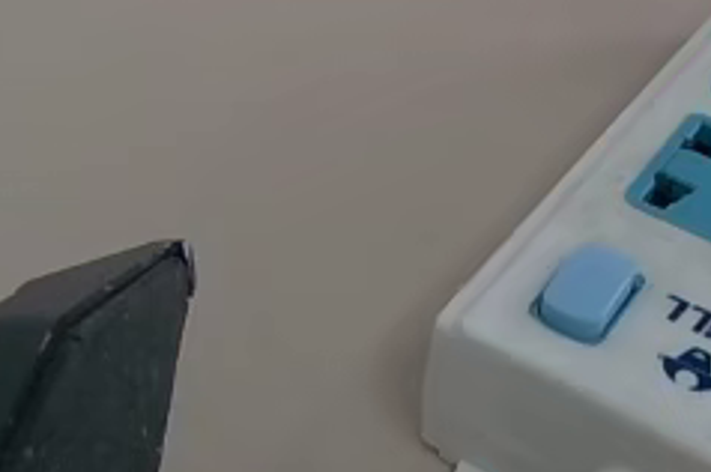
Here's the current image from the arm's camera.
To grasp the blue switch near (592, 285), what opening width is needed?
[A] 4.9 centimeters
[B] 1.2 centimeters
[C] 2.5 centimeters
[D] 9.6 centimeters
[B] 1.2 centimeters
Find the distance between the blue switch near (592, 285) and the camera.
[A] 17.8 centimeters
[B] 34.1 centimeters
[A] 17.8 centimeters
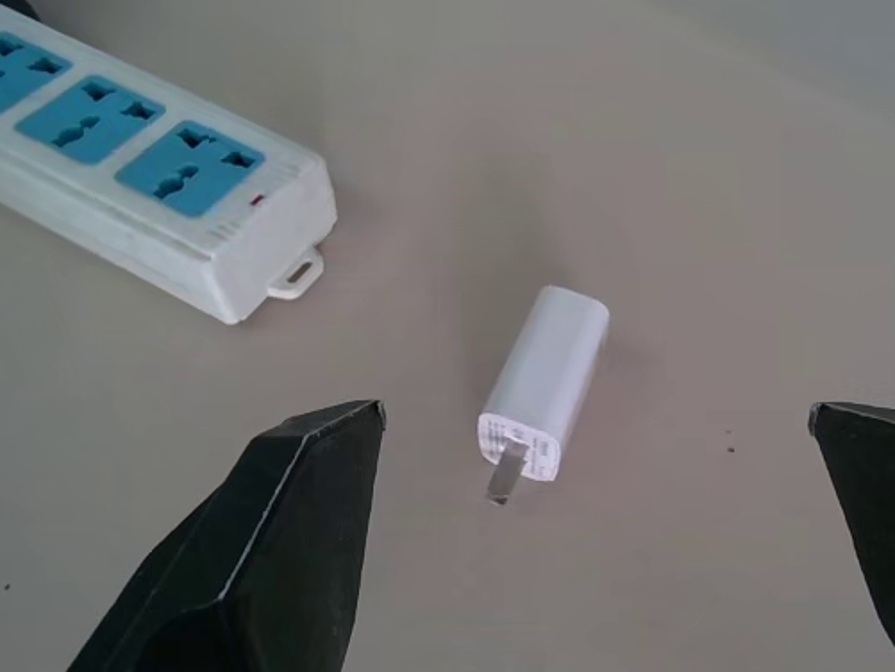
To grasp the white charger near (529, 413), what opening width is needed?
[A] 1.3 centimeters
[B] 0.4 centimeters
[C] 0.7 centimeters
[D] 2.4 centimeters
[D] 2.4 centimeters
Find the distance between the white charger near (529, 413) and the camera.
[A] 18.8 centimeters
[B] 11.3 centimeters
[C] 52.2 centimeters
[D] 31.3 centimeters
[A] 18.8 centimeters
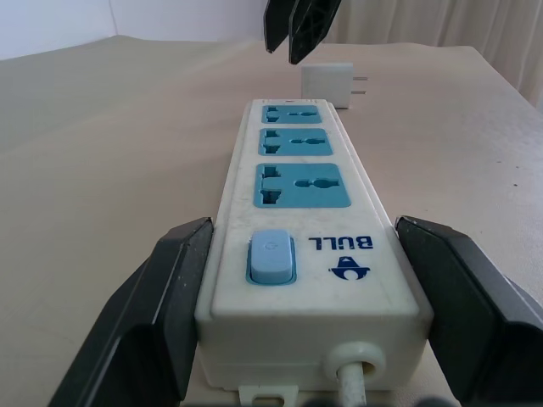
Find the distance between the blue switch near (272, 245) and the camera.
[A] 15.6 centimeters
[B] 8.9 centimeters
[B] 8.9 centimeters
